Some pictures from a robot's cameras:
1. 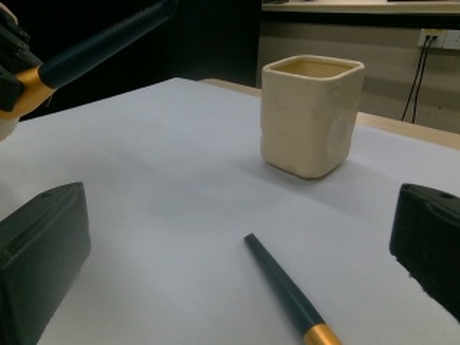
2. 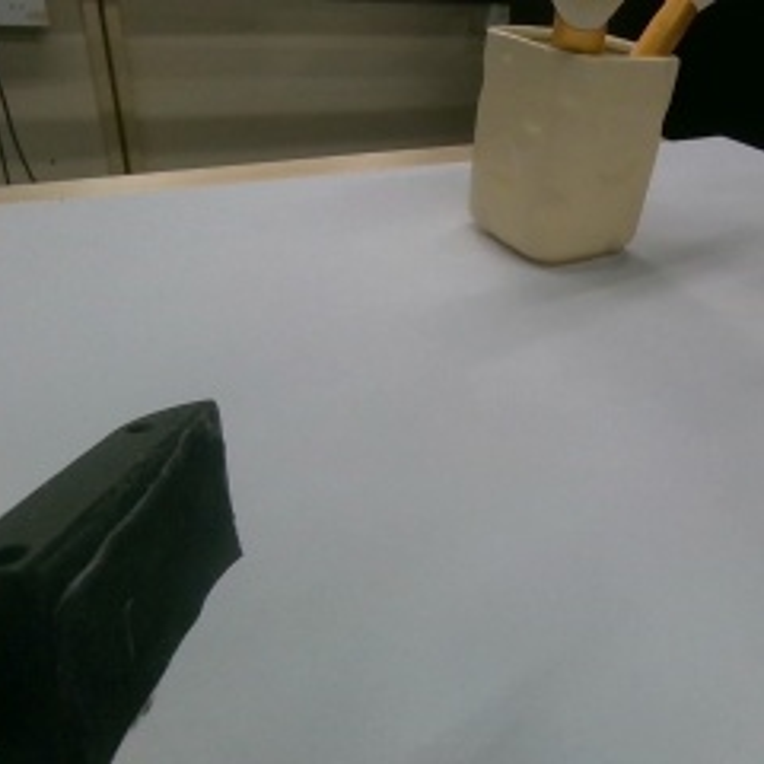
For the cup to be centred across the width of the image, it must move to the left.
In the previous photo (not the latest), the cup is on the right.
